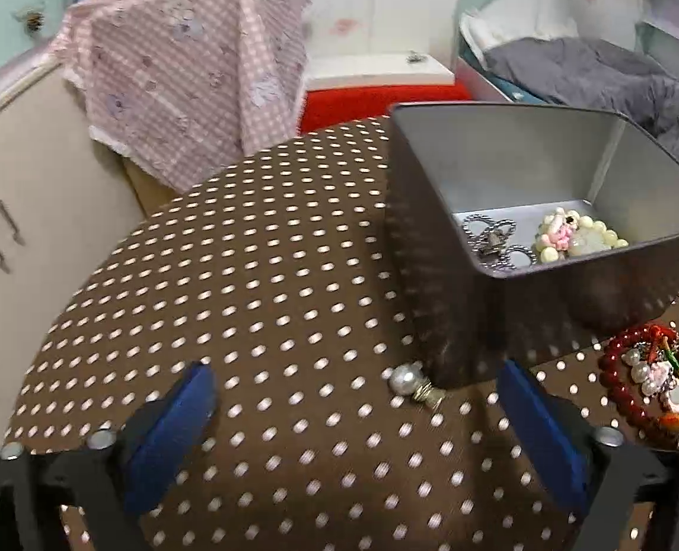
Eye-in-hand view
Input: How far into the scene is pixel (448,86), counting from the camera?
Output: Approximately 1189 mm.
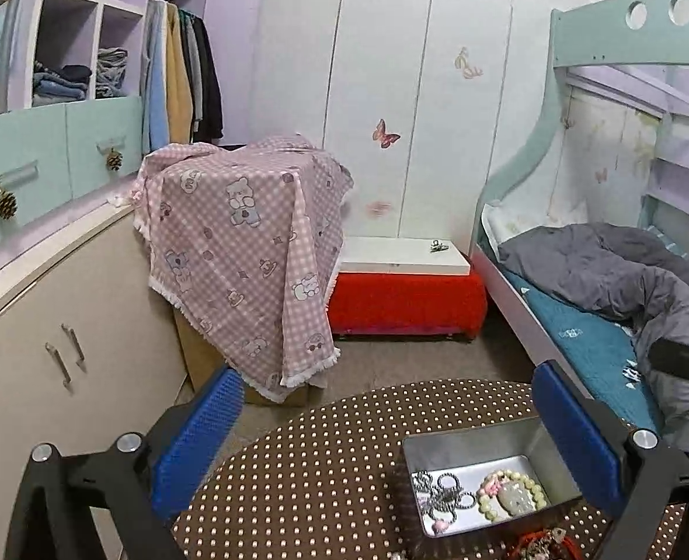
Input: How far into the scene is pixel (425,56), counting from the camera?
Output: Approximately 1338 mm.
